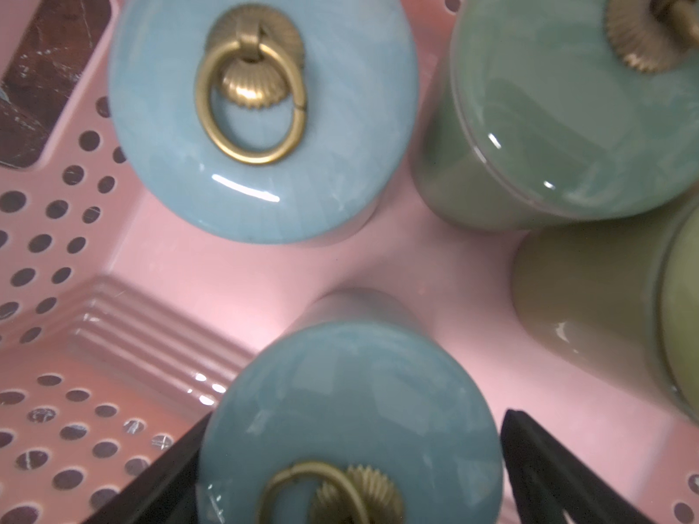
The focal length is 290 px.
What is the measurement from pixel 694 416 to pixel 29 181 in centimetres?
22.9

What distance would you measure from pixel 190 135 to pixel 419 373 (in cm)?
7.5

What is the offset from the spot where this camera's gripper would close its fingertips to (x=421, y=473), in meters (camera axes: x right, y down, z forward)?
(0.011, -0.004, -0.027)

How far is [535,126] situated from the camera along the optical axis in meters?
0.071

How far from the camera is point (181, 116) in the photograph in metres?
0.069

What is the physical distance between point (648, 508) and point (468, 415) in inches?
6.80

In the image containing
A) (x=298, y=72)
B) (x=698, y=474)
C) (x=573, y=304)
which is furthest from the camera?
(x=698, y=474)

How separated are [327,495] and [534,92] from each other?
0.100m

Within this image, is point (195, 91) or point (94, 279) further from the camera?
point (94, 279)

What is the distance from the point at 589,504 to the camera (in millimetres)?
58

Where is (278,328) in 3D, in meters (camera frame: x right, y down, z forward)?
(-0.038, 0.034, 0.163)

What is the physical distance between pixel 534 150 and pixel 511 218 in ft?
0.107

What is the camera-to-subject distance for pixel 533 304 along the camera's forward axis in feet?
0.452

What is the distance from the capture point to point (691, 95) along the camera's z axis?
0.214ft

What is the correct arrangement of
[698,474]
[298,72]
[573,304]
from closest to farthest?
[298,72], [573,304], [698,474]

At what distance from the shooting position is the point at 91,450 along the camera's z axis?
0.128 m

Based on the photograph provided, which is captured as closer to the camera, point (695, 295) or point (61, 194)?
point (695, 295)

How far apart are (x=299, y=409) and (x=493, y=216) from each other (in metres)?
0.090

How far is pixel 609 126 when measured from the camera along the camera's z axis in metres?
0.068

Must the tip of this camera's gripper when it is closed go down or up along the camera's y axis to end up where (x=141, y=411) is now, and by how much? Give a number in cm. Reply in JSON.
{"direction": "down", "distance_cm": 2.0}

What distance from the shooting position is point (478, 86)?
0.243ft

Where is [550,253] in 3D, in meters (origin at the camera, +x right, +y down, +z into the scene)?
(0.089, -0.003, 0.125)

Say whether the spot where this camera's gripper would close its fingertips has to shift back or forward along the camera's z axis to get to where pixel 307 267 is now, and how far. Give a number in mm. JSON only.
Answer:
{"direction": "forward", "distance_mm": 66}

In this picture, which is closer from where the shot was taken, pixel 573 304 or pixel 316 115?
pixel 316 115

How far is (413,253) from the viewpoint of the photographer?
0.521 ft

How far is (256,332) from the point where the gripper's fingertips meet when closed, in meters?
0.089

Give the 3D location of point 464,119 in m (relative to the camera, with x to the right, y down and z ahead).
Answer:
(0.032, -0.036, 0.078)
